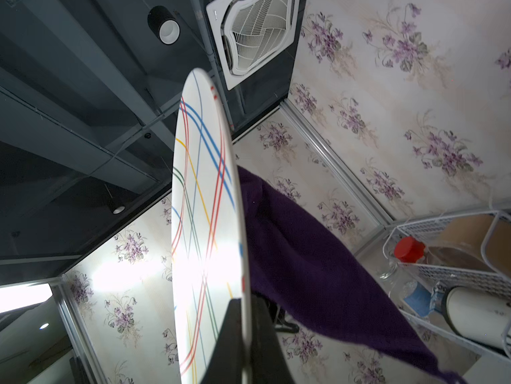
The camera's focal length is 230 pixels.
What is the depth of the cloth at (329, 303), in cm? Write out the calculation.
Actual span: about 5.9 cm
Edge pixels: (310, 329), (359, 264)
Span in pixels = sqrt((359 - 310)^2 + (329 - 264)^2) = 81 px
Depth = focal length * actual span / span in pixels = 230 * 5.9 / 81 = 16.8 cm
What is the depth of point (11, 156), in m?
2.232
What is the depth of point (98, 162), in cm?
244.8
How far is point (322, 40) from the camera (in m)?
0.553
